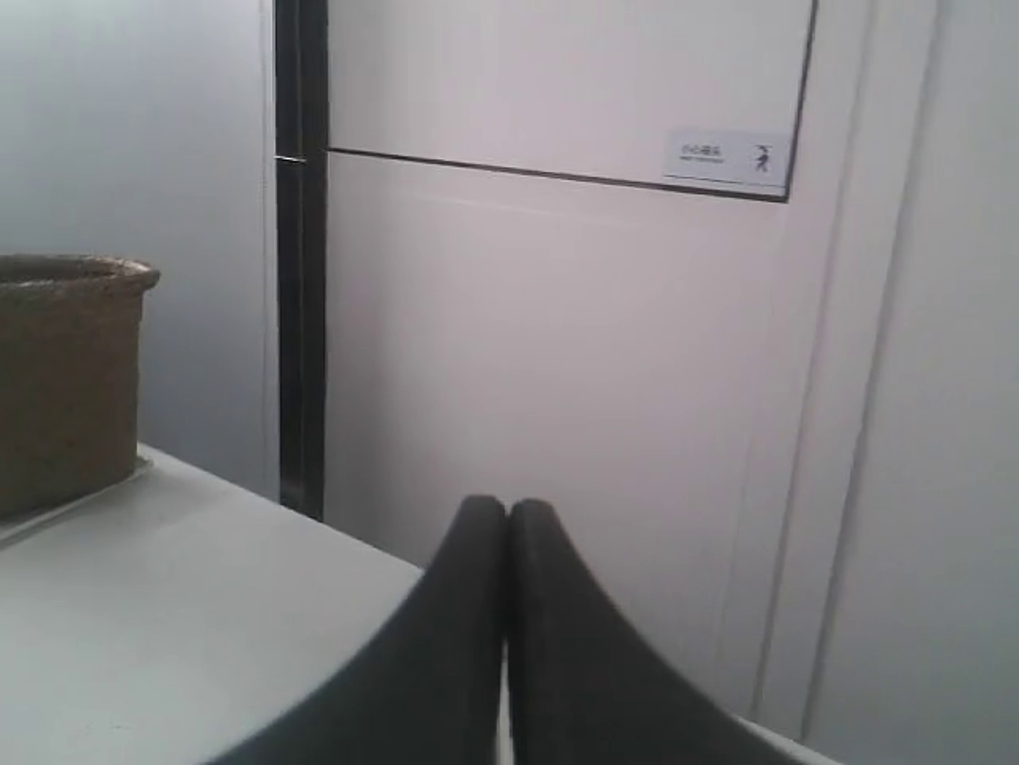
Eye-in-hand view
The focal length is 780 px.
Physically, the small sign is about 15.3 cm in length.
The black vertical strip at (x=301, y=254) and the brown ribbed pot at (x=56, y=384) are 59.6 cm apart.
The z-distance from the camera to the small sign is 97.6 cm.
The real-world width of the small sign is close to 7.2 cm.
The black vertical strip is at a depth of 135.3 cm.
